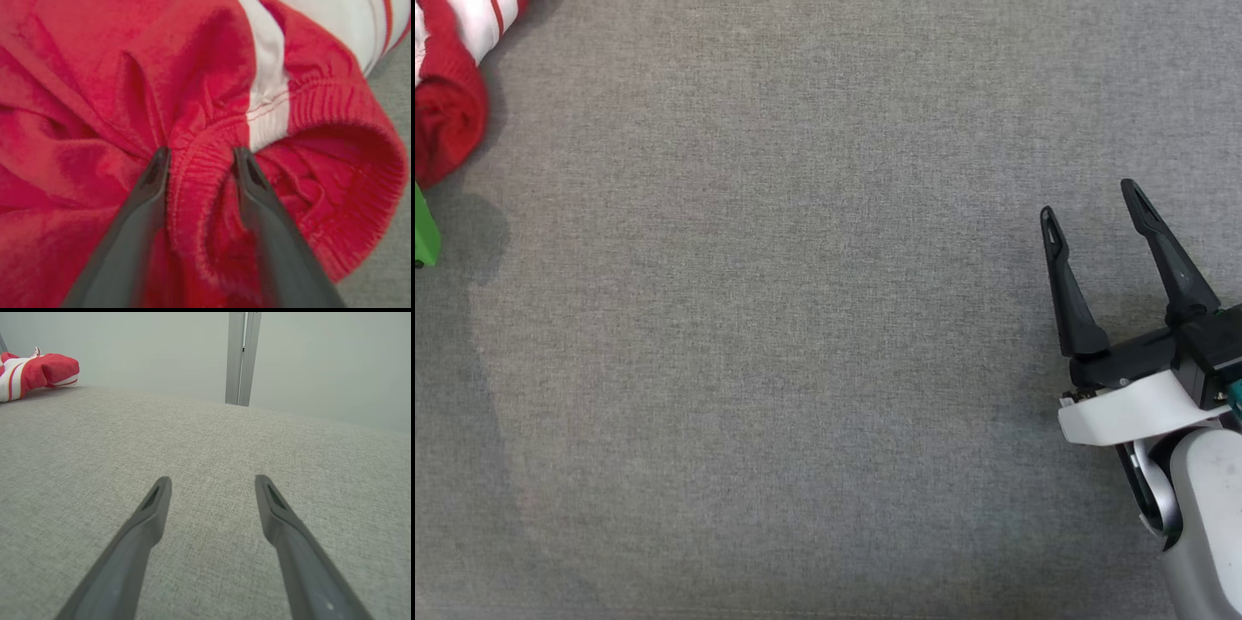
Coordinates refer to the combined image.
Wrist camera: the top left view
Q1. Guess how far the garment at (45, 93) is from the lens. In metres, please. No need to be exact.
A1. It's 0.09 metres away.

Q2. Checking: how far is the surface at (333, 142) from my camera right now? In metres, please. No need to be exact.
A2. The camera is 0.10 metres from the surface at (333, 142).

Q3. How far into the scene is the surface at (13, 157), counting from the camera? In metres, please. No need to be exact.
A3. It's roughly 0.08 metres from the lens.

Q4. Compute the depth of the surface at (389, 280) in camera coordinates. In metres, please. No need to be exact.
A4. Roughly 0.09 metres.

Q5. distance from the surface at (296, 163) to the garment at (45, 93)? In metres, please. No need to be exact.
A5. Estimated: 0.10 metres.

